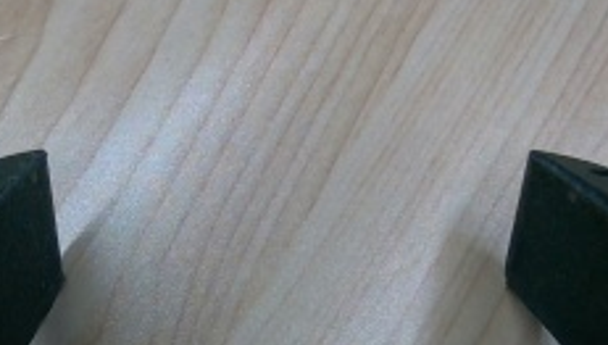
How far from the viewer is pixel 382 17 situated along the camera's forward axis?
0.421 feet

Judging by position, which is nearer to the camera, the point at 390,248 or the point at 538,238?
the point at 538,238

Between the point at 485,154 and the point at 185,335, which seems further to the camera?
the point at 485,154

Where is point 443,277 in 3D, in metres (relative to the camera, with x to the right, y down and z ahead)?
(0.024, 0.019, 0.102)

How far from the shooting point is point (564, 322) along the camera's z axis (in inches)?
2.96

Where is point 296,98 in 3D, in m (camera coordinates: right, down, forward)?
(-0.002, -0.015, 0.116)

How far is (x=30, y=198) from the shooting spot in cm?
7.5

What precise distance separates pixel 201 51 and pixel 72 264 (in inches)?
2.02

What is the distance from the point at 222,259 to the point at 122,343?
0.022 metres

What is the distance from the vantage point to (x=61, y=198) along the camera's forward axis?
101mm

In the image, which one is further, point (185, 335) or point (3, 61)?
point (3, 61)

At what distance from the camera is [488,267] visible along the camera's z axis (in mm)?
104

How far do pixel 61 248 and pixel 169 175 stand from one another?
2.4cm

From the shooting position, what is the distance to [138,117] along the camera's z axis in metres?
0.111

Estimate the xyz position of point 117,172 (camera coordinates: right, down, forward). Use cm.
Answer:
(-3.5, 0.0, 10.5)

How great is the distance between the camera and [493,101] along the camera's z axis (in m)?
0.121

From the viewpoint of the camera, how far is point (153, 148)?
0.354ft

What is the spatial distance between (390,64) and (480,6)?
2.7 cm

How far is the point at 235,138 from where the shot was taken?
0.364 feet

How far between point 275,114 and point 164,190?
0.088ft
